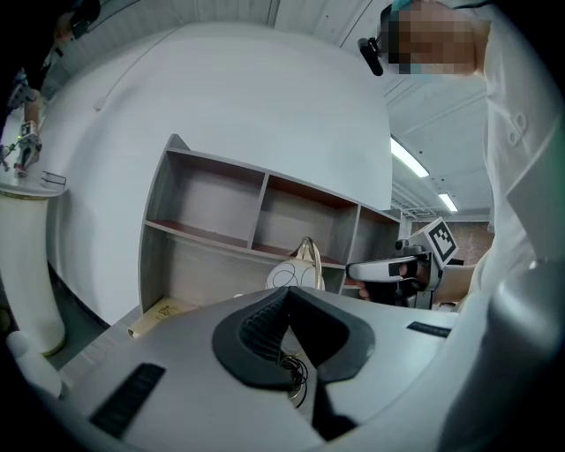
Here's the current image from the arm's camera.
Report the depth value at the spot at (339, 208). Reply in plain English. In camera coordinates, the spot at (339, 208) has a depth of 51.6 cm.
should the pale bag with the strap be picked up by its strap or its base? strap
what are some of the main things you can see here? shelves, a bag, a person, grippers, ceiling lights
Which has the larger distance to the camera, the spot at (212, 289) or the point at (294, 274)? Reply in plain English. Seen from the camera, of the spot at (212, 289) and the point at (294, 274) the further one is the spot at (212, 289).
the depth at the spot at (300, 135)? Reply in plain English. The spot at (300, 135) sits 51.4 cm from the camera.
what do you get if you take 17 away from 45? 28
Work out which of the spot at (160, 214) and the spot at (305, 172) is closer to the camera. Reply in plain English. Out of the spot at (160, 214) and the spot at (305, 172), closest to the camera is the spot at (160, 214).
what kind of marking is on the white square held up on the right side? a black and white square code
